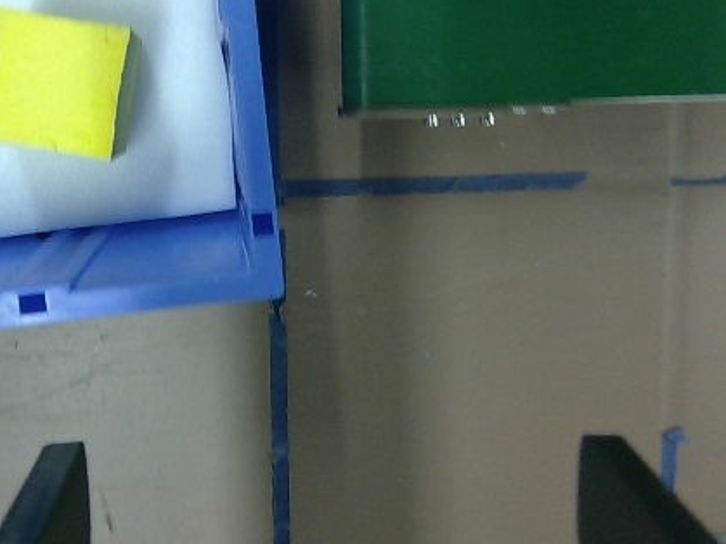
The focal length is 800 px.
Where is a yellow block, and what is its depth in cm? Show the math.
Location: (54, 82)
Edge pixels: (43, 148), (64, 18)
Apparent size = sqrt((64 - 43)^2 + (148 - 18)^2) = 132 px
Physical size: about 5.9 cm
Depth = focal length * physical size / apparent size = 800 * 5.9 / 132 = 35.8 cm
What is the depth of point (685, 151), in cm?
47.1
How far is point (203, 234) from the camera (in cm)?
39.9
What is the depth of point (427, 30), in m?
0.384
